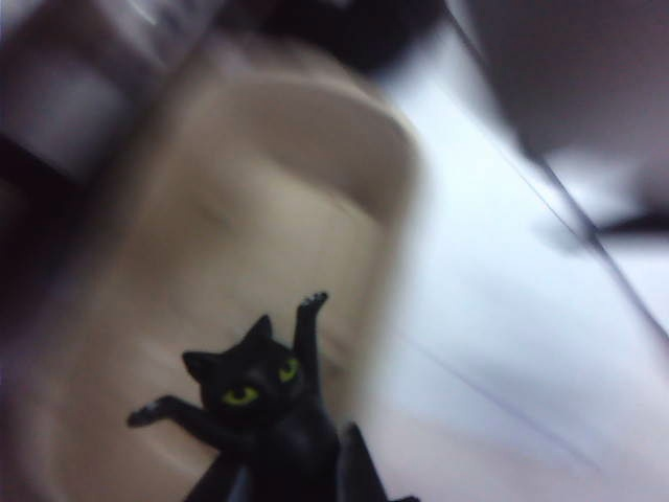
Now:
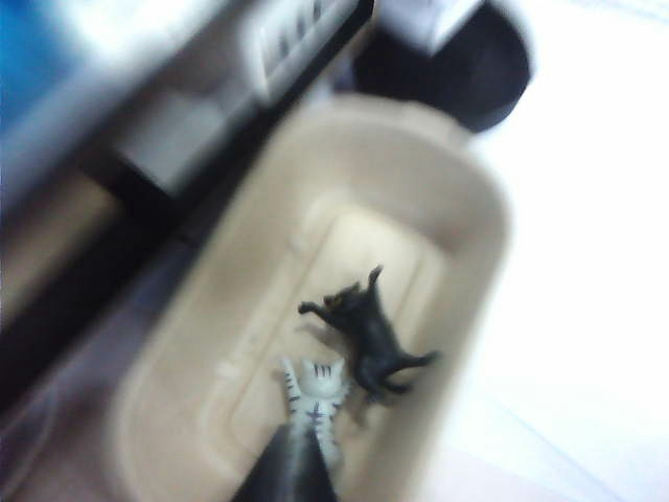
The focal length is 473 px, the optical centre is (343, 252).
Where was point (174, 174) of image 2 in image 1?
[69, 151]
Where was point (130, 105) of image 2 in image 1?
out of view
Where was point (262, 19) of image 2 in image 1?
out of view
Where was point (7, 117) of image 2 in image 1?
out of view
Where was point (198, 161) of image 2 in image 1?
[96, 136]
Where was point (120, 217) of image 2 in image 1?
[19, 202]
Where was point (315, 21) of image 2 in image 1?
out of view
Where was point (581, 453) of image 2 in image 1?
[524, 395]
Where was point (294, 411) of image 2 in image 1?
moved
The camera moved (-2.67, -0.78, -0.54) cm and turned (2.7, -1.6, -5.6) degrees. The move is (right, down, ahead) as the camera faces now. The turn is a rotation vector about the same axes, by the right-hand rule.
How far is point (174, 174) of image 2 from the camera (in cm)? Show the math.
Match in image 1: (69, 151)
Lens distortion: small
Without the rotation = (69, 151) rotated by (-2.7, 1.6, 5.6) degrees = (99, 151)
Disparity in x = 99 − 174 = -75 px
Pixels from centre = 99 − 343 = -244 px
Depth = (focal length × move right − pixels from centre × move ahead) ÷ disparity = (473 × (-2.67) − (-244) × (-0.54)) ÷ (-75) = (-1262.91 − 131.76) ÷ (-75) = -1394.67 ÷ (-75) = 18.6 cm
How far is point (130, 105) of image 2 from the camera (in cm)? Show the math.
Match in image 1: out of view, so can't triangulate
Depth ≈ 13.0 cm
